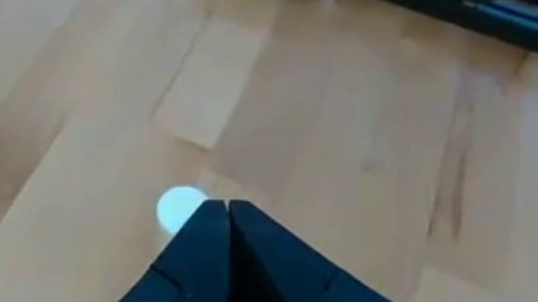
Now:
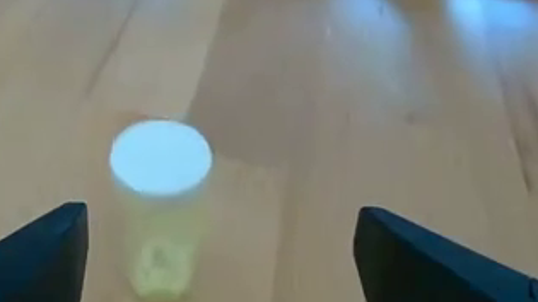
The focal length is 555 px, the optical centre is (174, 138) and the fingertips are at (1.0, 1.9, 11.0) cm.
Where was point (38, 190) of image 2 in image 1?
[110, 190]
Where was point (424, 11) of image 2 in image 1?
[416, 74]
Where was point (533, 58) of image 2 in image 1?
[482, 129]
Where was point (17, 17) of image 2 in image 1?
[109, 41]
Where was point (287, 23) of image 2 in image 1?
[308, 72]
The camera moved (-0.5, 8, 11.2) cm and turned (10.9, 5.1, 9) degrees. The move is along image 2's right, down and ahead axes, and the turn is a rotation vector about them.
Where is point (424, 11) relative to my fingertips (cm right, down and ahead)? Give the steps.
In image 1: (416, 74)
Lens distortion: small
Without the rotation = (416, 74) rotated by (-10.9, -5.1, -9) degrees = (353, 148)
Shift in y = 148 − 11 = 137 px
Pixels from centre = 148 − 138 = 10 px
Depth = (focal length × move down − pixels from centre × move ahead) ÷ shift = (555 × 8 − 10 × 11.2) ÷ 137 = (4440 − 112) ÷ 137 = 4328 ÷ 137 = 31.6 cm
Right of the camera ≈ 14.4 cm
Down from the camera ≈ -7.3 cm
Offset = (right, down, depth) − fingertips = (14.4, -7.3, 31.6) − (1.0, 1.9, 11.0) = (13.4, -9.2, 20.6) cm
Is that point where the fingertips would close? no
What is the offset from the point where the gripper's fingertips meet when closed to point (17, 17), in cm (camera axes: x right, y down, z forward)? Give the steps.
In image 1: (109, 41)
Lens distortion: small
Without the rotation = (109, 41) rotated by (-10.9, -5.1, -9) degrees = (53, 162)
Shift in y = 162 − 17 = 145 px
Pixels from centre = 162 − 138 = 24 px
Depth = (focal length × move down − pixels from centre × move ahead) ÷ shift = (555 × 8 − 24 × 11.2) ÷ 145 = (4440 − 268.8) ÷ 145 = 4171.2 ÷ 145 = 28.8 cm
Right of the camera = (x − centre x) × depth ÷ focal length = (17 − 174) × 28.8 ÷ 555 = -8.1 cm
Down from the camera = (y − centre y) × depth ÷ focal length = (17 − 138) × 28.8 ÷ 555 = -6.3 cm
Offset = (right, down, depth) − fingertips = (-8.1, -6.3, 28.8) − (1.0, 1.9, 11.0) = (-9.1, -8.2, 17.8) cm
Is that point where the fingertips would close? no
